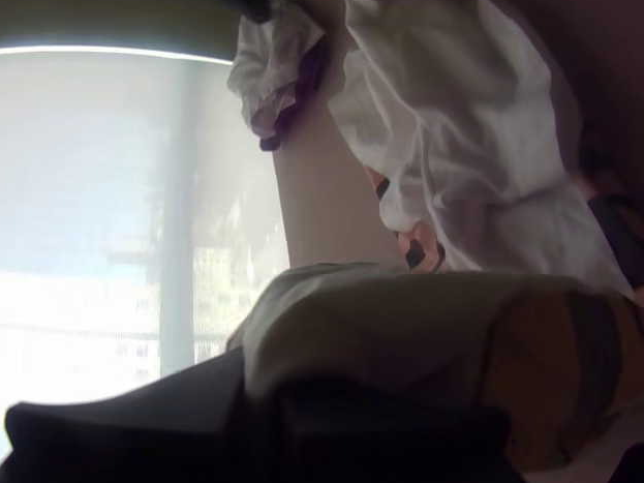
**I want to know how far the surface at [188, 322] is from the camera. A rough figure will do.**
59 cm.

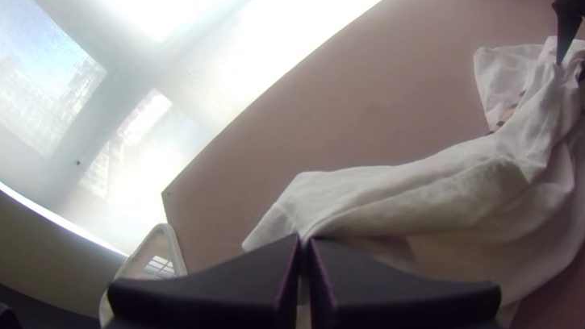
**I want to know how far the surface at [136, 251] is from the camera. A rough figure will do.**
55 cm.

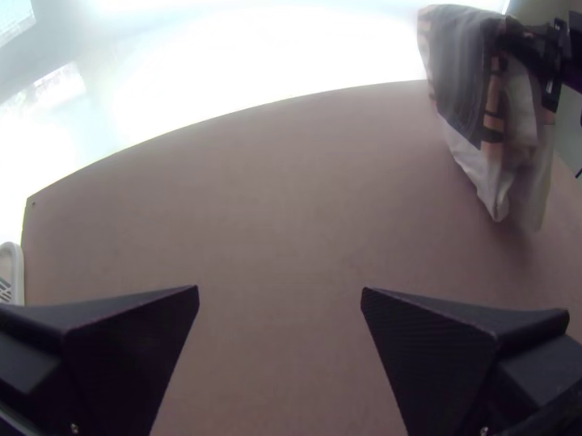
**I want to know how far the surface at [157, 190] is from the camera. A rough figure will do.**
34 cm.

